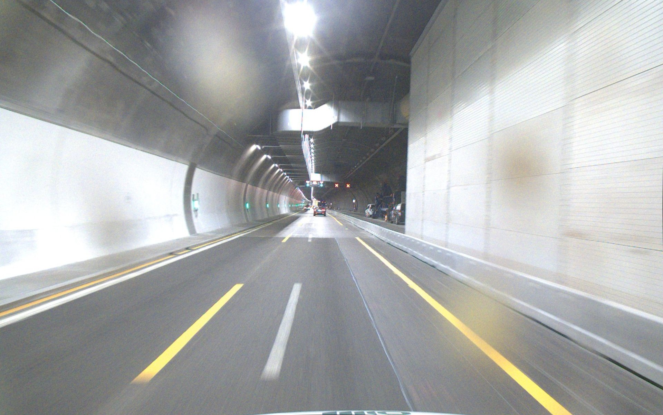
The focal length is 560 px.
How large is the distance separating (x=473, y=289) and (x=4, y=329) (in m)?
7.41

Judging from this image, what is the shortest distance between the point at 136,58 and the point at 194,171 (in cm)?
1260

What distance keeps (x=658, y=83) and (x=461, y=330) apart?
3600mm

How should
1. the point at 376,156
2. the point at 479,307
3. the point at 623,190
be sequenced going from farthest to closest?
the point at 376,156
the point at 479,307
the point at 623,190

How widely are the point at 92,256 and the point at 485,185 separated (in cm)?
984

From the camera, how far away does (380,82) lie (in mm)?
31150

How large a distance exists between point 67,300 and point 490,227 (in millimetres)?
8707

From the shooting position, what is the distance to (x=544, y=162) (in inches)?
385

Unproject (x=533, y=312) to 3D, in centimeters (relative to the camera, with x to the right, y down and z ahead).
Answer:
(276, 144, 781)

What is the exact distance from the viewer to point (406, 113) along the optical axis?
94.8ft

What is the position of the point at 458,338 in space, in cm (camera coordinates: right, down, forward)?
(141, 148, 647)

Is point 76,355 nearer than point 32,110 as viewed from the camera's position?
Yes

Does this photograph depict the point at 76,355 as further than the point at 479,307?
No

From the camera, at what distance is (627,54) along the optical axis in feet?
23.5

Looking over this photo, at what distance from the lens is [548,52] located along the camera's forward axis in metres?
9.71

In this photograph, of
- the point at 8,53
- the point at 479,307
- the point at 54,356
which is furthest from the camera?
the point at 8,53

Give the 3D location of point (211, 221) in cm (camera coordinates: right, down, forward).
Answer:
(-685, 89, 3038)

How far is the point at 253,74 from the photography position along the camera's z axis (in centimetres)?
2294

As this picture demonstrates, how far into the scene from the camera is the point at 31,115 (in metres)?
11.1

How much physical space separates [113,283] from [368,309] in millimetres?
5413

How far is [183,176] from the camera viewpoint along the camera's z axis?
24253 millimetres

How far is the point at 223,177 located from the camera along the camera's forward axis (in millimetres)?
34031

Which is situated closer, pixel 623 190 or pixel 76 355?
pixel 76 355
